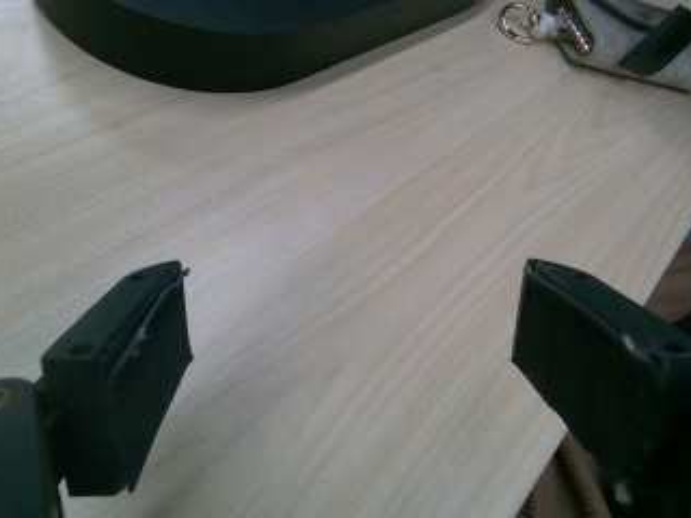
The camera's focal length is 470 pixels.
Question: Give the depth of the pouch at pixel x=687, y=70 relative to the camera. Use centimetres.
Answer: Approximately 31.7 centimetres

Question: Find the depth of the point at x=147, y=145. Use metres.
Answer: Approximately 0.170 metres

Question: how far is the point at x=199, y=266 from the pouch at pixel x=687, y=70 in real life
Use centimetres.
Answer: Approximately 33.7 centimetres

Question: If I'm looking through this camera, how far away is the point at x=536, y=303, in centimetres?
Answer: Approximately 9.2 centimetres

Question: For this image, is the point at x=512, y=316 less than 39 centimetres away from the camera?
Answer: Yes

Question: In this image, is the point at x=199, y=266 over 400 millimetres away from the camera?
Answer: No

